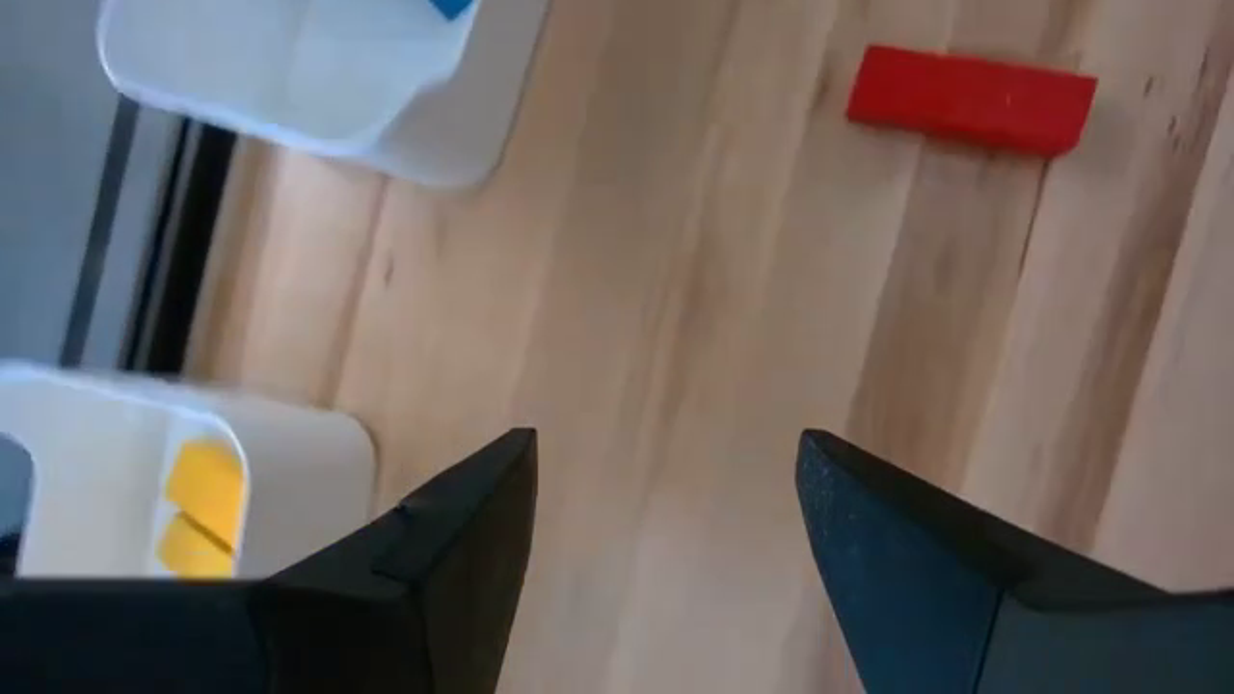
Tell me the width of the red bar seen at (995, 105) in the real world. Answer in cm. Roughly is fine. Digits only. 3
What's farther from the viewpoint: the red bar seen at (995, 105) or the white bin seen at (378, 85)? white bin
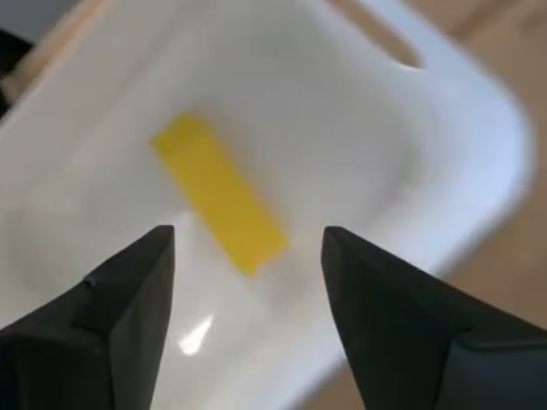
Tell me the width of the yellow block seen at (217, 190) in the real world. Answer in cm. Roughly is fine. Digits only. 3
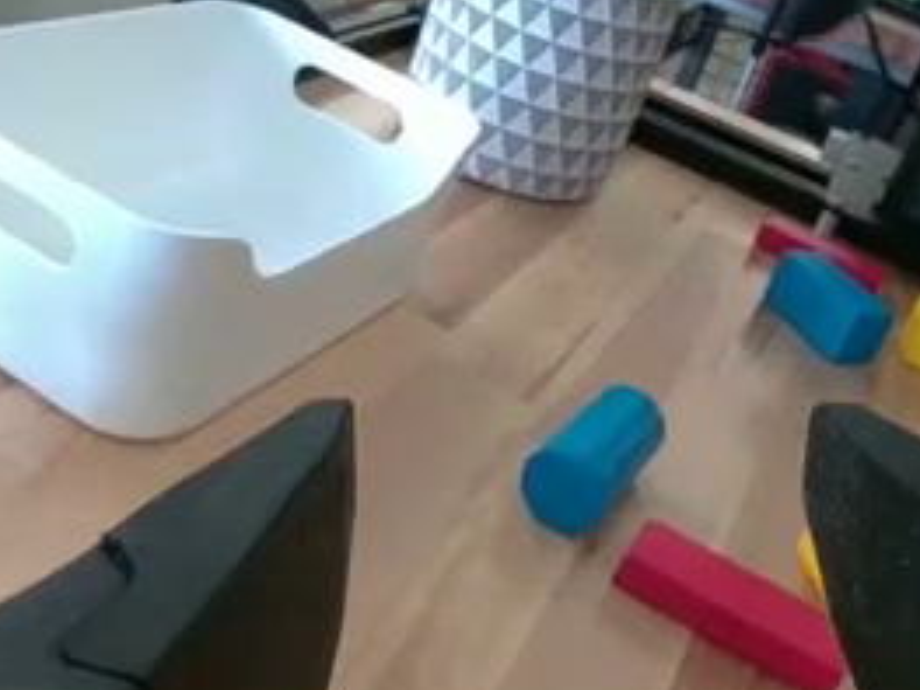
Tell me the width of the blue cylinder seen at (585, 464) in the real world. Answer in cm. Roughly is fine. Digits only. 3
